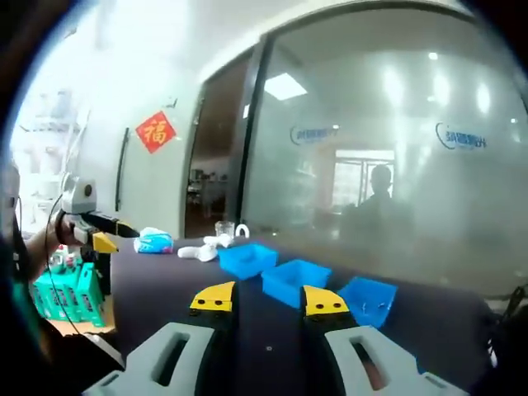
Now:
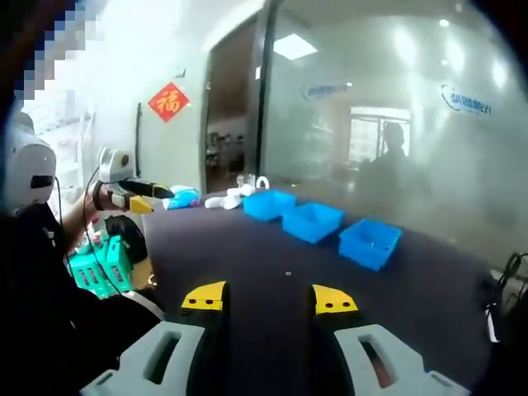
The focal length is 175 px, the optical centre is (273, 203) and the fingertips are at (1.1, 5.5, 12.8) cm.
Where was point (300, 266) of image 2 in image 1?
[282, 338]
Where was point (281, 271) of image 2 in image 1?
[262, 345]
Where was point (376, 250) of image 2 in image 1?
[371, 313]
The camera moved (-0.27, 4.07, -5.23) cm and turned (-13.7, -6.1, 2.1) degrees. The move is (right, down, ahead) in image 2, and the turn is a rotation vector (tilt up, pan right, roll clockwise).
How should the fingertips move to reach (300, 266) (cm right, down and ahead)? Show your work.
In image 1: (282, 338)
Lens distortion: too large to triangulate
Estimated depth ≈ 32.8 cm
Right of the camera ≈ 5.4 cm
Down from the camera ≈ 12.5 cm
Offset = (right, down, depth) - fingertips = (5.4, 12.5, 32.8) - (1.1, 5.5, 12.8) = (4.3, 7.0, 20.0) cm
Between the fingers? no
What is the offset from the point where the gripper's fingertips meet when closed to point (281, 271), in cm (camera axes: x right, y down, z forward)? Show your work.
In image 1: (262, 345)
Lens distortion: too large to triangulate
Estimated depth ≈ 31.4 cm
Right of the camera ≈ 1.7 cm
Down from the camera ≈ 12.8 cm
Offset = (right, down, depth) - fingertips = (1.7, 12.8, 31.4) - (1.1, 5.5, 12.8) = (0.6, 7.3, 18.6) cm
Between the fingers? no
